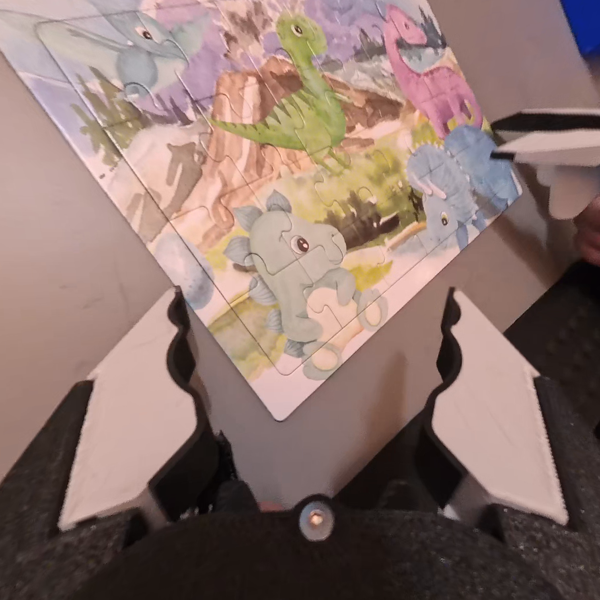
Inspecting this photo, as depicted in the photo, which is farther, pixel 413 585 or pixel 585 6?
pixel 585 6

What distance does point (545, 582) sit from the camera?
0.04 metres

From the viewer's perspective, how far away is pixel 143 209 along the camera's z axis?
152 millimetres

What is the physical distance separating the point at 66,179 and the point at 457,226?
240mm

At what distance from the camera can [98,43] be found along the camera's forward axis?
15.7 cm

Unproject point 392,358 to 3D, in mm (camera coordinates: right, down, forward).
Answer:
(59, 37, 194)

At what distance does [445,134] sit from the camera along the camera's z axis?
254 millimetres

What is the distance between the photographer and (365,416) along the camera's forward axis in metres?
0.18

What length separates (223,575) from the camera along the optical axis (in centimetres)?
4.5

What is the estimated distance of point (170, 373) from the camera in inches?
3.40

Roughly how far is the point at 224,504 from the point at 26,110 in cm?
17.0

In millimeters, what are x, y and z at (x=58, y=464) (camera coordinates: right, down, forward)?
(-47, 33, 66)

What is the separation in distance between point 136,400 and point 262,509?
104 millimetres

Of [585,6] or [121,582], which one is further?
[585,6]

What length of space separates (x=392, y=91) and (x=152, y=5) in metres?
0.15

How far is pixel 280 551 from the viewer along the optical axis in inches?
1.83

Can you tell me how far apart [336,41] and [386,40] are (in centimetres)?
4.9

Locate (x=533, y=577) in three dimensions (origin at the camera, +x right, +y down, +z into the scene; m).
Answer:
(0.033, 0.040, 0.041)

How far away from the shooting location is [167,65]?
16.9 cm

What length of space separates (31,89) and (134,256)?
7.6cm
